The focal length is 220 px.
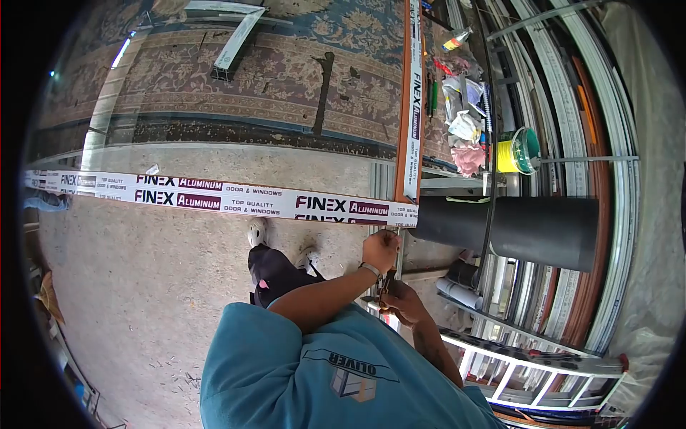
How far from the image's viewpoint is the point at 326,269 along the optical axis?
1276mm

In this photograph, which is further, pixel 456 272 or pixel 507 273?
pixel 456 272

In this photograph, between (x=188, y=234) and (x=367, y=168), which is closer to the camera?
(x=188, y=234)

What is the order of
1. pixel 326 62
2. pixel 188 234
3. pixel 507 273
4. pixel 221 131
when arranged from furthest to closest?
1. pixel 507 273
2. pixel 188 234
3. pixel 326 62
4. pixel 221 131

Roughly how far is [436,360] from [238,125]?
2.139 ft

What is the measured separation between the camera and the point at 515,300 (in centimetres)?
112.6

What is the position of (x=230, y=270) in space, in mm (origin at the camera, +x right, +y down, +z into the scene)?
(-713, 319, 1001)

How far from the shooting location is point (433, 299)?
1.72 metres

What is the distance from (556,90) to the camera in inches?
30.35

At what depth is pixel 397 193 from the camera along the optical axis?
494mm

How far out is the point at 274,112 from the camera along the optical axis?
1.388 feet

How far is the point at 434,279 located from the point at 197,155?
6.114 ft

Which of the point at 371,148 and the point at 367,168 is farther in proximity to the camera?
the point at 367,168

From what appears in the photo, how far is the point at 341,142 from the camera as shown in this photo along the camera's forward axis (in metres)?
0.50

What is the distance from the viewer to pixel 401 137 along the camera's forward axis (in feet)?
1.63

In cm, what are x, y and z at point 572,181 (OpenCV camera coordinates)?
(114.4, -15.9, 78.4)

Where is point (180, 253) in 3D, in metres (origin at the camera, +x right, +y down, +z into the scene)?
(-0.973, 0.226, 0.858)

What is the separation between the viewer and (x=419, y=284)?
5.319ft

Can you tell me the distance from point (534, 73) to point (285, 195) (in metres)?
1.80

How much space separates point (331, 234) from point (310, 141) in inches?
34.62

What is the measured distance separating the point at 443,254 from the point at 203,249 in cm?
169.6

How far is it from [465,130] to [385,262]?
51.5 cm

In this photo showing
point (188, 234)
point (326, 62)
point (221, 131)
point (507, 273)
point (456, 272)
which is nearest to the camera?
point (221, 131)
